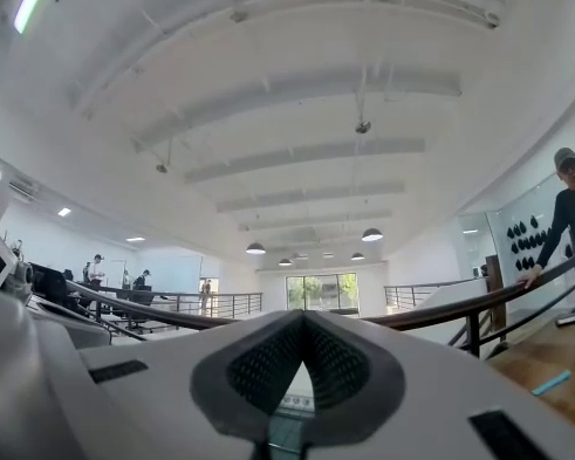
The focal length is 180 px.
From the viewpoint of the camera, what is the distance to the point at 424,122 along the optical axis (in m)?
2.196

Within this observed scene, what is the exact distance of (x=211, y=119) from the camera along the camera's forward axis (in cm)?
233.8

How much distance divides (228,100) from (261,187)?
2481mm

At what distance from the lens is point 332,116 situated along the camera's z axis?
8.030ft

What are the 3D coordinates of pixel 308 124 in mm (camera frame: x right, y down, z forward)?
(321, -1752, 2641)

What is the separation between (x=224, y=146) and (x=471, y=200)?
433.7 cm

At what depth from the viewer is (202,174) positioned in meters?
3.840

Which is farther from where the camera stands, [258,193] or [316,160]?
[258,193]

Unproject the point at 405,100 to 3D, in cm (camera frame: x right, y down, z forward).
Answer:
(172.0, -196.0, 190.7)

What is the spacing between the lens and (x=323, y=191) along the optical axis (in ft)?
14.866

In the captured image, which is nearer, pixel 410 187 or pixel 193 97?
pixel 193 97

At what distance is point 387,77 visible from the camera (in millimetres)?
1627

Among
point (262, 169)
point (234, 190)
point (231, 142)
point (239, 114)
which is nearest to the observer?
point (239, 114)

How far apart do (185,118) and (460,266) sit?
5.544 metres

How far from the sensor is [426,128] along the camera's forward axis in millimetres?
2298

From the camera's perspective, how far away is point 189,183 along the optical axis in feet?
13.189

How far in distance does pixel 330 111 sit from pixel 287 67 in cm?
96.7

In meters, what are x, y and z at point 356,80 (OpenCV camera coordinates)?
(0.861, -1.983, 1.773)

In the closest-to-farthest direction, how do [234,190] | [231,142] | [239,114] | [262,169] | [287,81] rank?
1. [287,81]
2. [239,114]
3. [231,142]
4. [262,169]
5. [234,190]

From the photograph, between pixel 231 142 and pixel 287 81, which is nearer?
pixel 287 81

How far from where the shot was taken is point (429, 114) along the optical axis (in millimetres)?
2017

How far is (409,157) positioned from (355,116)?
1.653 meters

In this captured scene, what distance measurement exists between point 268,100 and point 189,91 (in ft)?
3.744
